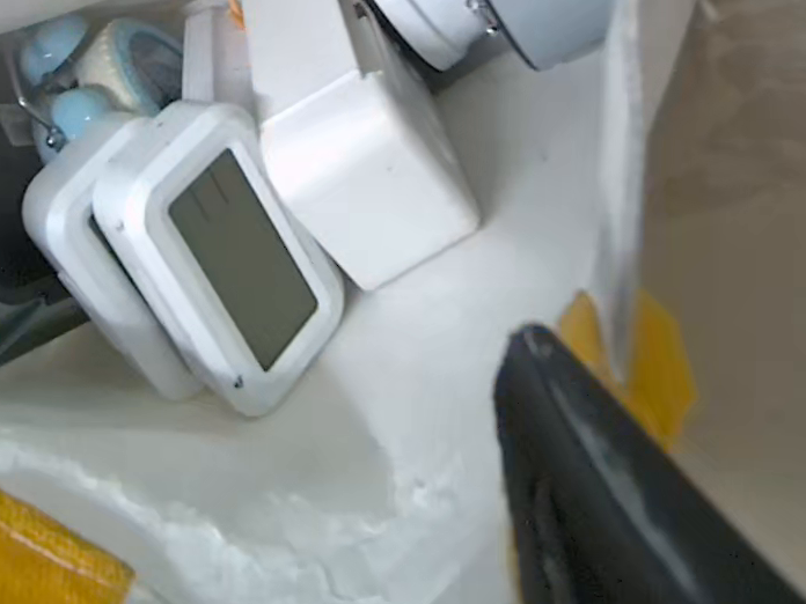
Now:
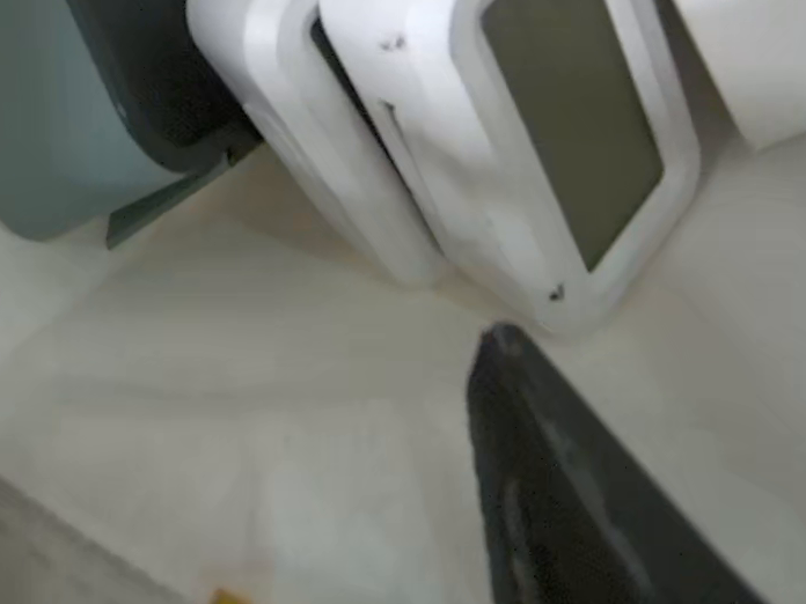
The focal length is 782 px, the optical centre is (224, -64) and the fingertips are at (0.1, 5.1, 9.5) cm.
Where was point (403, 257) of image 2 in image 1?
[157, 365]
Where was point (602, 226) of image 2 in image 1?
[275, 340]
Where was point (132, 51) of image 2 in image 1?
out of view
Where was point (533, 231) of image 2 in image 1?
[217, 343]
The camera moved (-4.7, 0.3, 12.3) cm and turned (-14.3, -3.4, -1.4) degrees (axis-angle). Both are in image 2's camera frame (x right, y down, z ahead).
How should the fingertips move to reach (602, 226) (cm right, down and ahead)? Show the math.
In image 1: (275, 340)
Lens distortion: small
Without the rotation = (275, 340) rotated by (14.3, 3.4, 1.4) degrees = (309, 120)
Shift in x = 309 - 602 = -293 px
Pixels from centre = 309 - 224 = 85 px
Depth = (focal length * move right - pixels from centre * move ahead) / shift = (782 * (-4.7) - 85 * 12.3) / (-293) = (-3675.4 - 1045.5) / (-293) = -4720.9 / (-293) = 16.1 cm
Right of the camera: about 7.8 cm
Down from the camera: about 5.6 cm
From the fingertips = (right, down, depth) - fingertips = (7.8, 5.6, 16.1) - (0.1, 5.1, 9.5) = (7.7, 0.5, 6.6) cm
Is that point where the fingertips would close? no
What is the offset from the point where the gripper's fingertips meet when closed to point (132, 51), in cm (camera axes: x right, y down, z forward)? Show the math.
In image 1: out of view, so can't triangulate
Depth: about 16.8 cm
Right of the camera: about -2.0 cm
Down from the camera: about 2.3 cm
From the fingertips = (right, down, depth) - fingertips = (-2.0, 2.3, 16.8) - (0.1, 5.1, 9.5) = (-2.1, -2.8, 7.3) cm
Is that point where the fingertips would close? no
